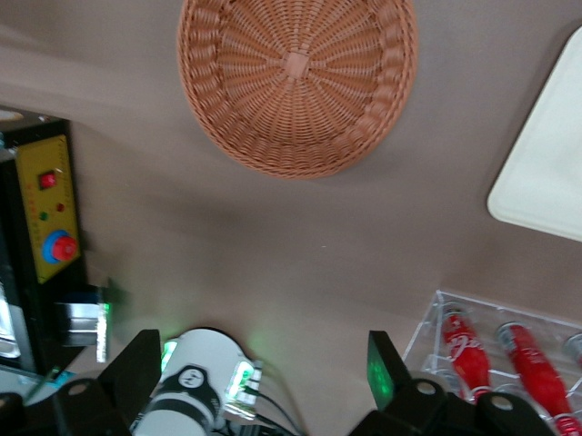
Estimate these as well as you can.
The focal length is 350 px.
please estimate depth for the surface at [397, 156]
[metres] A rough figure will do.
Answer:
Approximately 0.51 metres.
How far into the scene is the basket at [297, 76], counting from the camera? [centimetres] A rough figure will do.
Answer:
Roughly 47 centimetres.
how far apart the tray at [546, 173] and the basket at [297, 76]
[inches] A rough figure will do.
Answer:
Estimated: 15 inches.
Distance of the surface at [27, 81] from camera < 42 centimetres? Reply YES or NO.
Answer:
NO
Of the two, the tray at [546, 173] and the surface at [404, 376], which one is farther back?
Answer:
I'd go with the tray at [546, 173].
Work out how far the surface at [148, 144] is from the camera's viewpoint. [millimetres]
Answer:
560 millimetres.
